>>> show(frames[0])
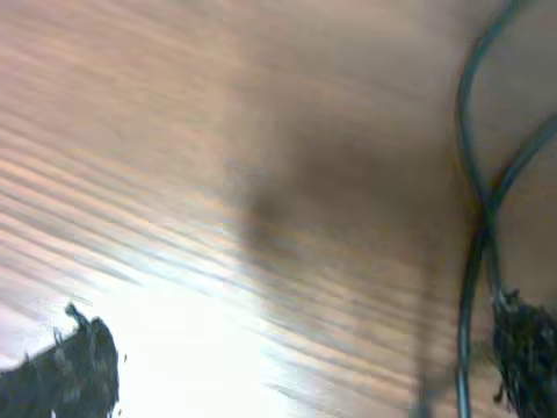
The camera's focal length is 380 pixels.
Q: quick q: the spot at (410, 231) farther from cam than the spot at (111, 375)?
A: yes
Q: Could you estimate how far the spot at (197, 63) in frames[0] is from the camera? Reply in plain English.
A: 15.7 centimeters from the camera.
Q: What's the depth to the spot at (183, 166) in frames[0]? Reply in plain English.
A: I'd estimate 15.7 centimeters.
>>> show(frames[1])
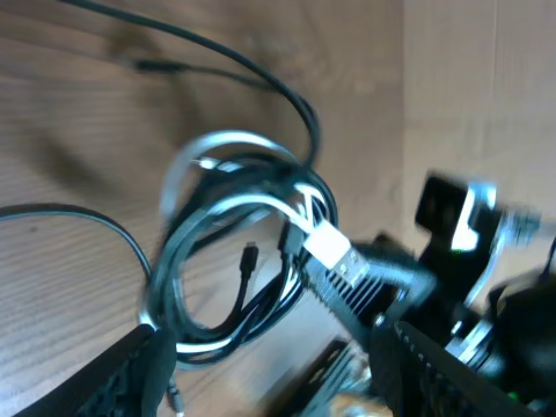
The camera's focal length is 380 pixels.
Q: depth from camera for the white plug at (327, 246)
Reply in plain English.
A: The camera is 20.9 centimeters from the white plug at (327, 246).
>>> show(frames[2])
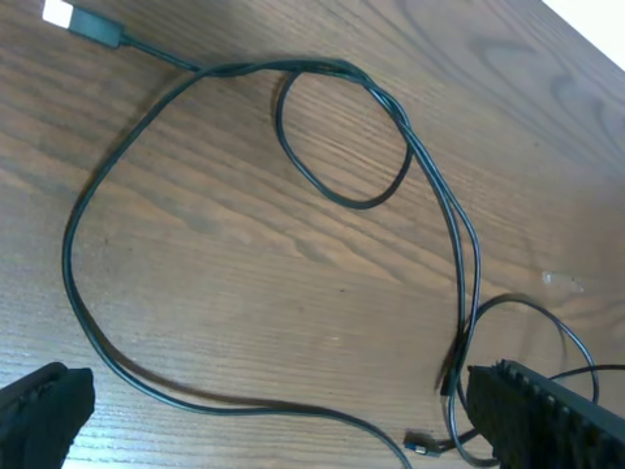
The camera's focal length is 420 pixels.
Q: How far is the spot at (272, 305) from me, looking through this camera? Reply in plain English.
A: Estimated at 29.2 centimeters.
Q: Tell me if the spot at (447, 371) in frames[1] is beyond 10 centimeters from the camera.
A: no
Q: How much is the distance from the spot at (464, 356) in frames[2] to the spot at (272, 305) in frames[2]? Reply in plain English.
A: I'd say 19.9 centimeters.
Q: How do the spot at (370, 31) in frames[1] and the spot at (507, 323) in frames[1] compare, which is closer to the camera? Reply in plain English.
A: It looks like the spot at (507, 323) in frames[1] is nearer.
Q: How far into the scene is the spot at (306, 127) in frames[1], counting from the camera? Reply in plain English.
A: Close to 46.7 centimeters.
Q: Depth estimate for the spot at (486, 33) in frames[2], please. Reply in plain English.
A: Roughly 43.5 centimeters.
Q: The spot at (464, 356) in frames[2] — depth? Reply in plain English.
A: 38.9 centimeters, roughly.
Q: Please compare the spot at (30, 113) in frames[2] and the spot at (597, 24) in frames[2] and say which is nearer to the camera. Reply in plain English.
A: The spot at (30, 113) in frames[2], by the look of it.
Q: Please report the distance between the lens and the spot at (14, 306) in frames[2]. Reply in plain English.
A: That's 20.9 centimeters.
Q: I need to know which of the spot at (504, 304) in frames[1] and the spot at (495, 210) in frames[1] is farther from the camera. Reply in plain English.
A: That would be the spot at (504, 304) in frames[1].
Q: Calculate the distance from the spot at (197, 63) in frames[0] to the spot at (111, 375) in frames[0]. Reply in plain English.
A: About 12.0 centimeters, straight-line.
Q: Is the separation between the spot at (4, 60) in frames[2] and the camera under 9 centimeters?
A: no
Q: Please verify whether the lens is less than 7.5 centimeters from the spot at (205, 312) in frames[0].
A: no
